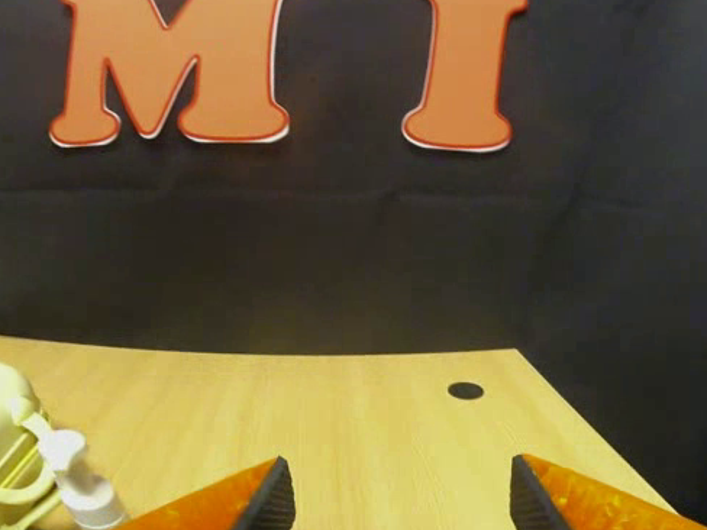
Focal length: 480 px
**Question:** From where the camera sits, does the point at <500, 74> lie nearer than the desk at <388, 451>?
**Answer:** no

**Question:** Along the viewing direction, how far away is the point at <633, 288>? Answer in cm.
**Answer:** about 69.5 cm

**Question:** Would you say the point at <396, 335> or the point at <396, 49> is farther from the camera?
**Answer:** the point at <396, 335>

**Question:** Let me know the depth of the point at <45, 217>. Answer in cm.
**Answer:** about 61.1 cm

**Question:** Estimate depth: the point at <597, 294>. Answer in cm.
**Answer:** about 72.6 cm

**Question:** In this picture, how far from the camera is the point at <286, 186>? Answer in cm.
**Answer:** about 63.4 cm

